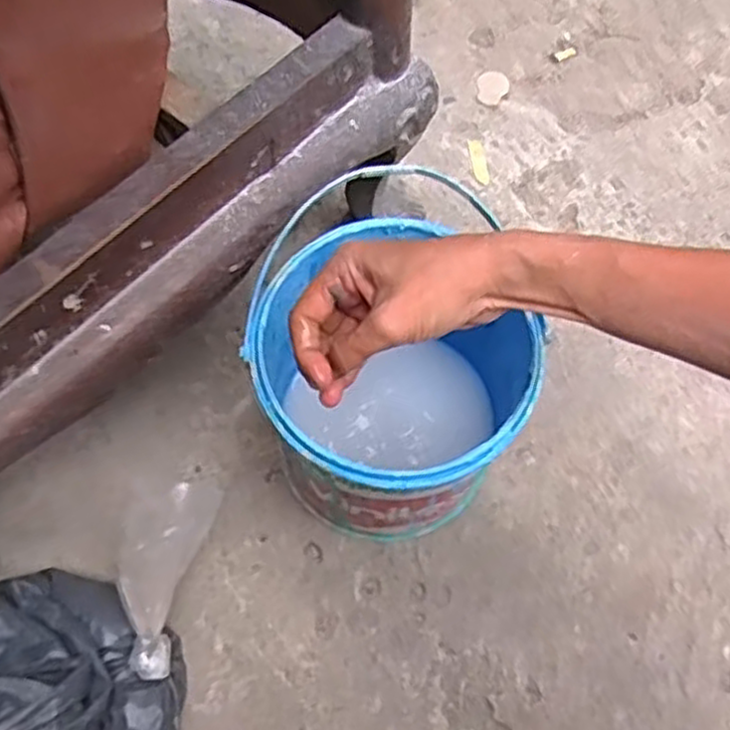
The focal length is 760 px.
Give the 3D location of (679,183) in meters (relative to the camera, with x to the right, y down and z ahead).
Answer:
(0.323, -0.186, 0.785)

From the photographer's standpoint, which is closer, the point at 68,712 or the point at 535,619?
the point at 68,712

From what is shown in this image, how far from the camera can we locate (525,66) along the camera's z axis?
0.866 m

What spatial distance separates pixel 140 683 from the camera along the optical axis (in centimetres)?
53.1

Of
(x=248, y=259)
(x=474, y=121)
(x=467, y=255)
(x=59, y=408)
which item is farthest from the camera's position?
(x=474, y=121)

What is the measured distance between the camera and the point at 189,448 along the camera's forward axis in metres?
0.650

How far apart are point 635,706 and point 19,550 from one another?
489 millimetres

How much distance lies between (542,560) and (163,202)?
39.8 centimetres

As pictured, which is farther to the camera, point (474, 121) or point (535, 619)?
point (474, 121)

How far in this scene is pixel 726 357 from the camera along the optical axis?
1.154 ft

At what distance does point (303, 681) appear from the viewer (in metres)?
0.574

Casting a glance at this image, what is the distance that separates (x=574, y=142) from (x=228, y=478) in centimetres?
50.1

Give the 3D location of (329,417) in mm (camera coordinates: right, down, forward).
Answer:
(-29, 43, 633)

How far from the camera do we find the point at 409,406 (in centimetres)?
62.5

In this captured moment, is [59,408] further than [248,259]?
No

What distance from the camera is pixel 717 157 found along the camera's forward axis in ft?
2.649

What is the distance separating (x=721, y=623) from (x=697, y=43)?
65.4cm

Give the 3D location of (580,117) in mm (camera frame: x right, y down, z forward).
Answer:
(233, -268, 829)

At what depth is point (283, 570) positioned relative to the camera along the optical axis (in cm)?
60.8

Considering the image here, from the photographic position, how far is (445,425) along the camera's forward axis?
0.615 metres

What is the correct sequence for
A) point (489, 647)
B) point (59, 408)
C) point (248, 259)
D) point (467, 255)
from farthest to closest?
point (489, 647)
point (248, 259)
point (59, 408)
point (467, 255)

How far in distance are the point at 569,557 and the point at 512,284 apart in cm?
31.8

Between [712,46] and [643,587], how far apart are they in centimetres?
63.9
